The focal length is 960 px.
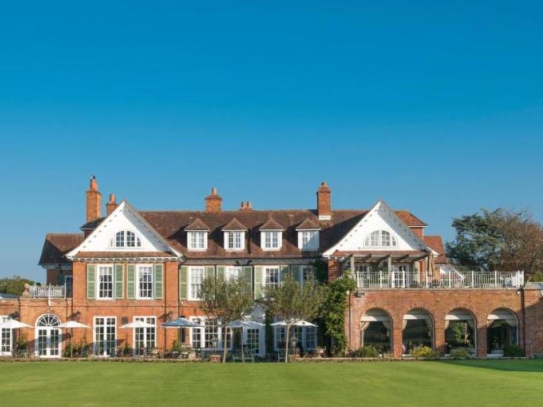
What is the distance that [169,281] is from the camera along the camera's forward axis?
151 ft

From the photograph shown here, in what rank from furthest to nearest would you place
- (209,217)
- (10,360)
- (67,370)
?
(209,217), (10,360), (67,370)

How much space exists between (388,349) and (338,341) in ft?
8.82

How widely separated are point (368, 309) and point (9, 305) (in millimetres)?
16912

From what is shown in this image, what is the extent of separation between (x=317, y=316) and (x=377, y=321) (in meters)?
3.00

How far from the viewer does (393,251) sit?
45092mm

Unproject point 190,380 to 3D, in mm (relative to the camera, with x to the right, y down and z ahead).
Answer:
(-2253, 4895, 26580)

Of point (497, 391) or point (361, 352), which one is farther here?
point (361, 352)

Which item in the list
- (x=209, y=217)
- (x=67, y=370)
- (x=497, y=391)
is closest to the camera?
(x=497, y=391)

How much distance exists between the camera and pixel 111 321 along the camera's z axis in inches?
1803

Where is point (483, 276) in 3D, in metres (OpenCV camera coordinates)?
(9.76, 3.35, 44.61)

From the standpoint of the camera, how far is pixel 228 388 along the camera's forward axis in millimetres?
23620

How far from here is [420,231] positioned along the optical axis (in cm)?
5111

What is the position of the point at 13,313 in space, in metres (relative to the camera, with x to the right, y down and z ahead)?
(-12.24, 5.23, 45.28)

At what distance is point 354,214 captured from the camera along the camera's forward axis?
1977 inches

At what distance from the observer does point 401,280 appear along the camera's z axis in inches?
1750

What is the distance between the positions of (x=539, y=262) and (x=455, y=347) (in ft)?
90.9

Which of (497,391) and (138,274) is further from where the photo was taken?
(138,274)

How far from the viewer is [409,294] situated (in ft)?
143

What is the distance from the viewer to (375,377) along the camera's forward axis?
2728 centimetres

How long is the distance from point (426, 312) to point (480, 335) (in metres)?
2.58

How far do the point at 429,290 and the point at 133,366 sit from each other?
15217mm
